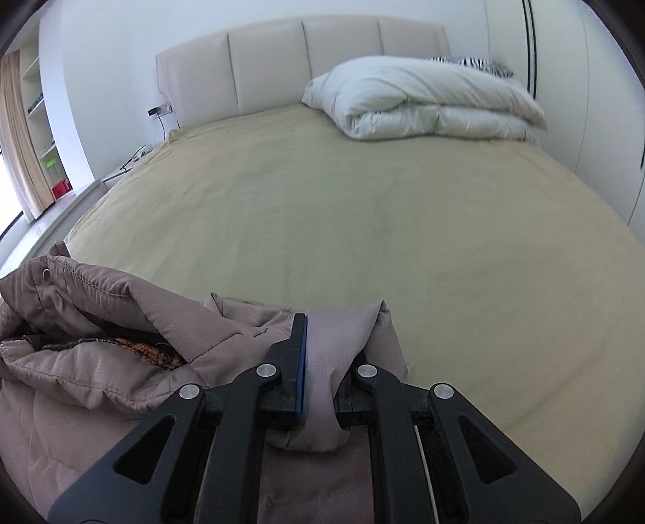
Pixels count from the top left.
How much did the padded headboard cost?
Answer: I can't tell from the photo.
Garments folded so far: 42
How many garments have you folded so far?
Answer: 42 garments
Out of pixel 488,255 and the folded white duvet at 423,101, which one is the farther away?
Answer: folded white duvet at 423,101
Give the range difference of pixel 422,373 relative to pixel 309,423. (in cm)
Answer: 13.3
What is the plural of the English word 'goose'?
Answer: Geese
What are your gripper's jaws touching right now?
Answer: They are touching a piece of greyish-mauve quilted fabric.
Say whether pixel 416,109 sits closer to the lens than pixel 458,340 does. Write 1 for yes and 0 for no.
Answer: 0
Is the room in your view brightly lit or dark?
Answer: Brightly lit
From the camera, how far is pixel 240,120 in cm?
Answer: 115.0
